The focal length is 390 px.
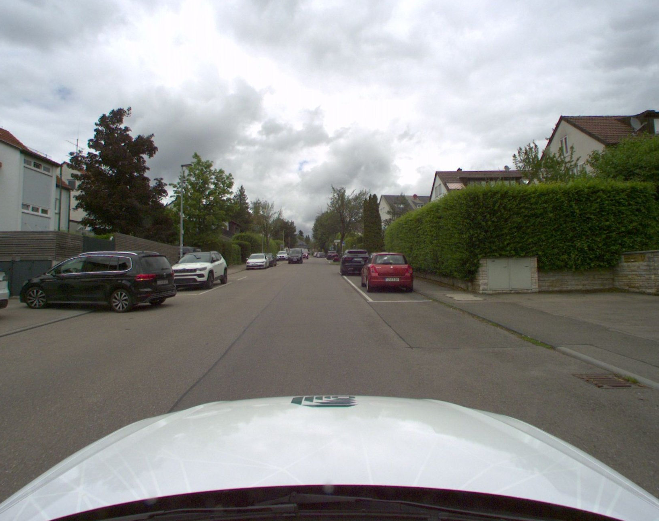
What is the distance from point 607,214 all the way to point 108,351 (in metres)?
15.4

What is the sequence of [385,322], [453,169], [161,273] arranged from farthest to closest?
[453,169] > [161,273] > [385,322]

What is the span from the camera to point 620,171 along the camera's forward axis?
1548 cm

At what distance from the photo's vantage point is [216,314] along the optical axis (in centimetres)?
971

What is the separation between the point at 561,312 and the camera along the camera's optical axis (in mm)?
9374

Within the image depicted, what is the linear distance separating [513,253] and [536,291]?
157 cm

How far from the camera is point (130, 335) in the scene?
24.1ft

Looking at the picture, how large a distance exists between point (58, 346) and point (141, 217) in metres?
28.2

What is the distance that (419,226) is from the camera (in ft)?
61.8

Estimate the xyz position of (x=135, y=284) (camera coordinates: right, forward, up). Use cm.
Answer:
(-528, 1042, -62)

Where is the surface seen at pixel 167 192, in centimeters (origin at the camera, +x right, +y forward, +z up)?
(-1404, 3313, 579)

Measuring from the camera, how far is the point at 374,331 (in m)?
7.55

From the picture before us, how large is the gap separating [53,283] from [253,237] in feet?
154

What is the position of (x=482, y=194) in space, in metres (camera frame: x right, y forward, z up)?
(5.20, 13.49, 2.25)

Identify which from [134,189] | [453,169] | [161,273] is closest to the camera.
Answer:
[161,273]

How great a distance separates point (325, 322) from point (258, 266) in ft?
88.4

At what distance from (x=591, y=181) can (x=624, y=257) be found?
2786 mm

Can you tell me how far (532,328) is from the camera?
7502 millimetres

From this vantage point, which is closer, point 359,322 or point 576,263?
point 359,322

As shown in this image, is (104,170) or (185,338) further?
(104,170)

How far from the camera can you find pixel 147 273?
34.7 ft

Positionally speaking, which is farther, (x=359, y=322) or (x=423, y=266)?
(x=423, y=266)

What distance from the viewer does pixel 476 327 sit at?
7830 mm
